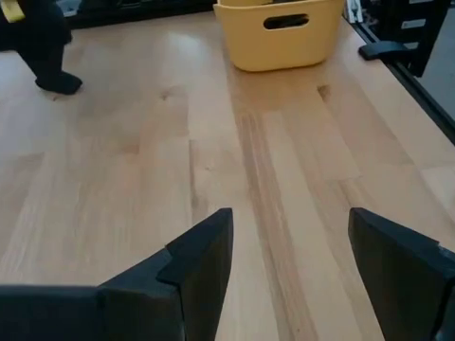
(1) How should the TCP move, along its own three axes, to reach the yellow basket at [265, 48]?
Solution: I can touch the yellow basket with my fingertips by moving 0.3 inches left, 2.7 inches up and 10.3 inches forward.
